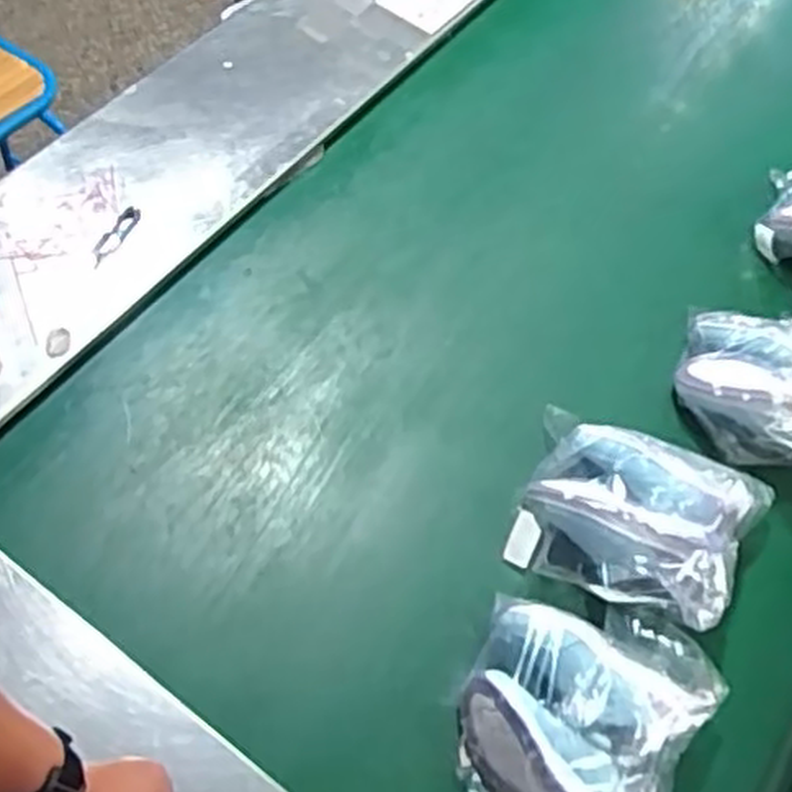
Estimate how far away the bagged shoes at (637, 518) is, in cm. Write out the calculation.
Edge pixels: (527, 483), (738, 562)
Physical size: about 22.0 cm
Apparent size = sqrt((738 - 527)^2 + (562 - 483)^2) = 225 px
Focal length: about 920 px
Depth = focal length * physical size / apparent size = 920 * 22.0 / 225 = 90.0 cm
